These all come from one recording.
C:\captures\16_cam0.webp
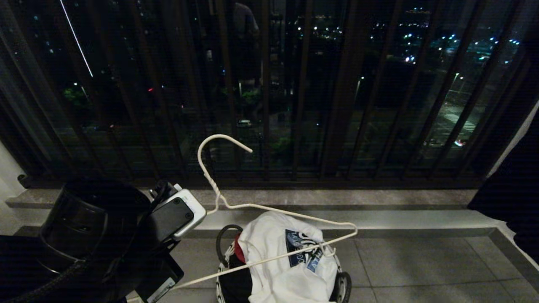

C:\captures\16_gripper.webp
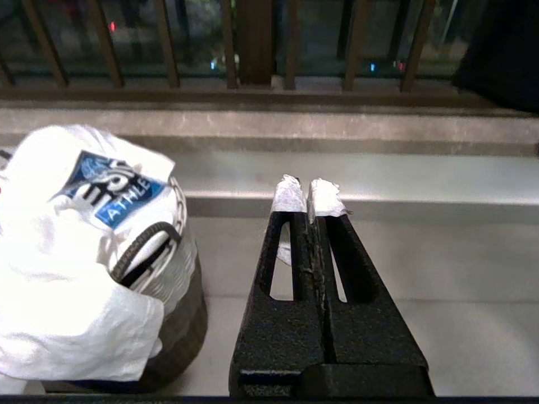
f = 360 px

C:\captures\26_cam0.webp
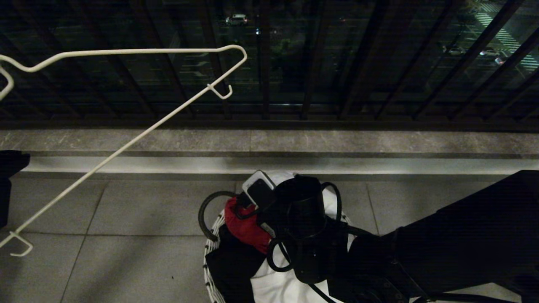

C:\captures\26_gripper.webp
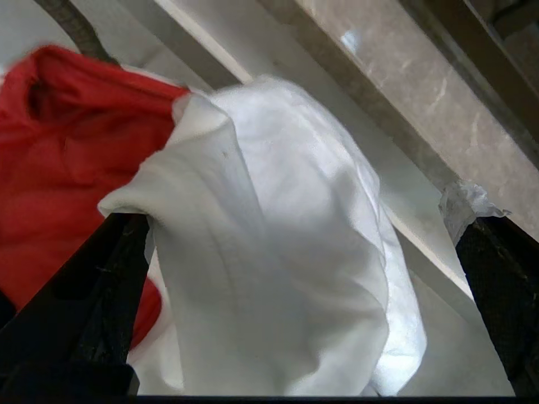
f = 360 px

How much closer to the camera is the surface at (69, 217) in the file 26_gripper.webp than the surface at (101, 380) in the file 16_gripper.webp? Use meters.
0.283 m
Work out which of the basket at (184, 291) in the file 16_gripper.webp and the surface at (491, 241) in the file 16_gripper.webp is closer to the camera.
the basket at (184, 291) in the file 16_gripper.webp
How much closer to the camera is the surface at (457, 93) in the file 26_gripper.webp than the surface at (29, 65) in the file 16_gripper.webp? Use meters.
0.460 m
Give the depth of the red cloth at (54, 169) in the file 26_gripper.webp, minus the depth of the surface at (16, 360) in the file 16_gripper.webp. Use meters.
-0.202 m
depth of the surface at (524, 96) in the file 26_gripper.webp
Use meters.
0.355 m
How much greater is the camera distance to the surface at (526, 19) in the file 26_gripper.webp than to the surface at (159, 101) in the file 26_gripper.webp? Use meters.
0.104 m
